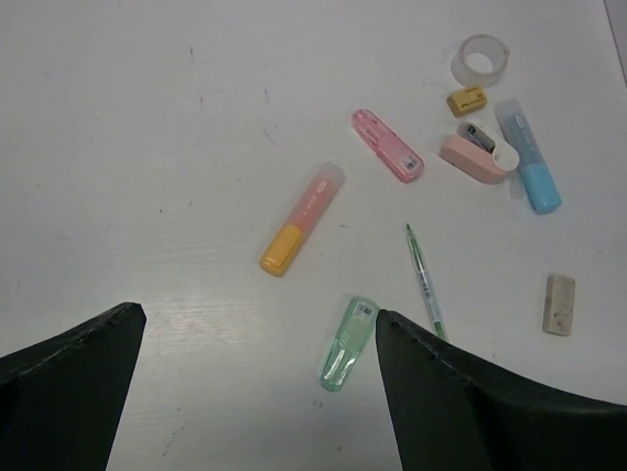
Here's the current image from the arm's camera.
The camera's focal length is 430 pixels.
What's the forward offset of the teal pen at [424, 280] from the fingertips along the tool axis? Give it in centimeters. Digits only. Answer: 15.9
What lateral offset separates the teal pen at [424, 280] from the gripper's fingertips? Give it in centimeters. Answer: 14.1 to the right
